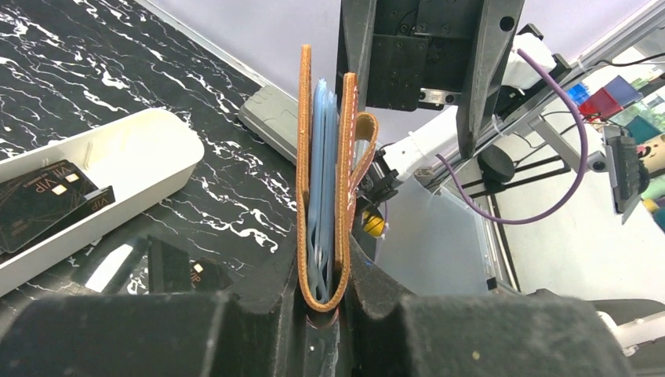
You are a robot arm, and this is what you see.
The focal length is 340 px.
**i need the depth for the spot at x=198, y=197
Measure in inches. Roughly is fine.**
Approximately 21 inches.

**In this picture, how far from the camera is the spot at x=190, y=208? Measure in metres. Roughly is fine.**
Approximately 0.52 metres.

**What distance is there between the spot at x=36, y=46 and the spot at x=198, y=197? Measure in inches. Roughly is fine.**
Approximately 13 inches.

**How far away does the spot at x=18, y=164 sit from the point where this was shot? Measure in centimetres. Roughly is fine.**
Approximately 36 centimetres.

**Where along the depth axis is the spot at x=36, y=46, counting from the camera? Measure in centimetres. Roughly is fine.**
Approximately 52 centimetres.

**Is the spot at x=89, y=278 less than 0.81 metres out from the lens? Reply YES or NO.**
YES.

